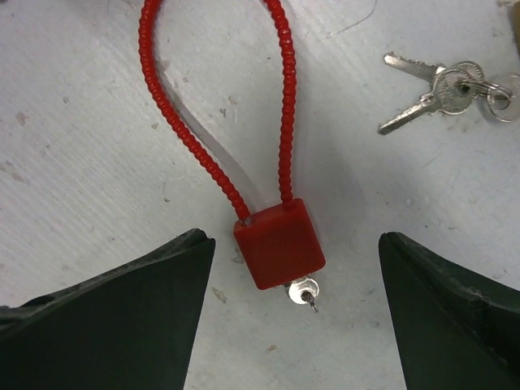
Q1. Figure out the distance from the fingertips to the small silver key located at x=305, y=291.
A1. I estimate 4.4 cm.

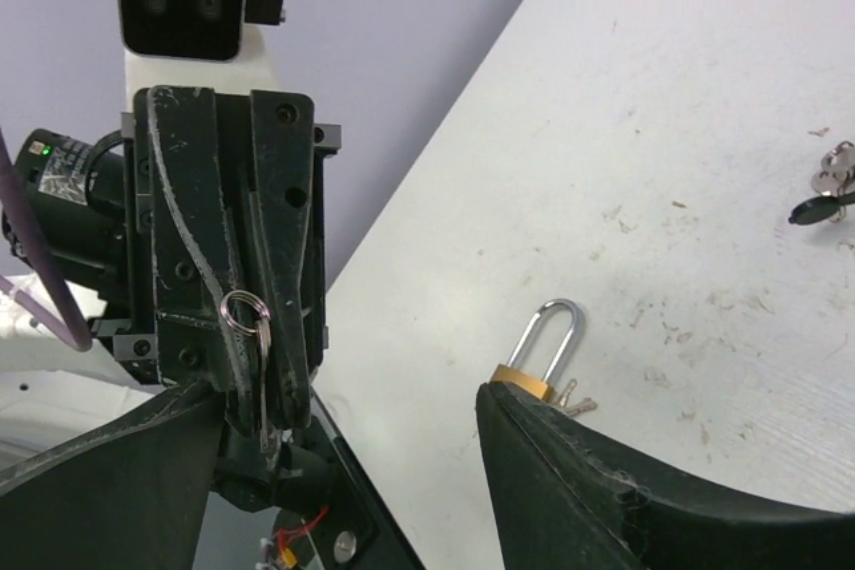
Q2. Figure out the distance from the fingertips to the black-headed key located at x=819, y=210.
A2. I estimate 34.2 cm.

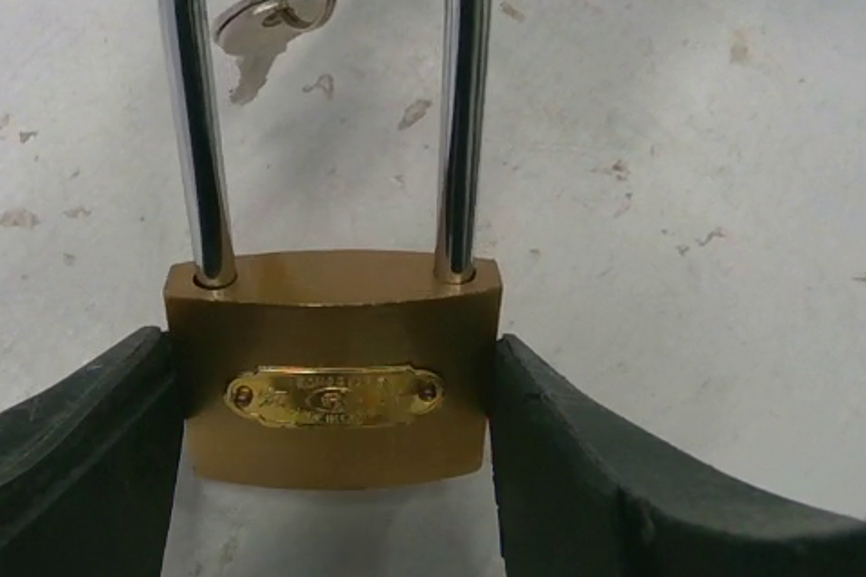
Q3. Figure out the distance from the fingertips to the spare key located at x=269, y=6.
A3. I estimate 6.3 cm.

